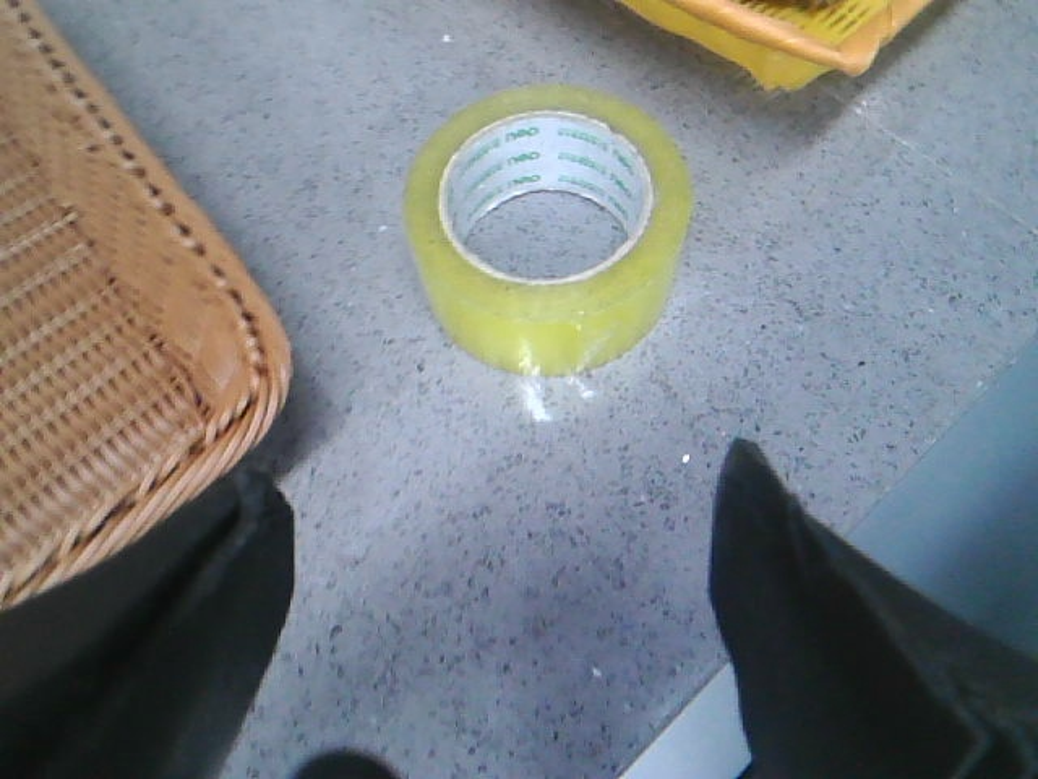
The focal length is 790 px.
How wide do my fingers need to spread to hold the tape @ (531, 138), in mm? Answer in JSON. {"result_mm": 103}
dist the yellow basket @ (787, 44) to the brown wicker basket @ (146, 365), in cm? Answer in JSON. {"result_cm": 27.7}
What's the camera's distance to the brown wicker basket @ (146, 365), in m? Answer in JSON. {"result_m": 0.320}
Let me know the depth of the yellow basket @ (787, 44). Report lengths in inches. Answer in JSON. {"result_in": 11.8}
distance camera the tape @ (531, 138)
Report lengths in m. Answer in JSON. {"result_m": 0.334}
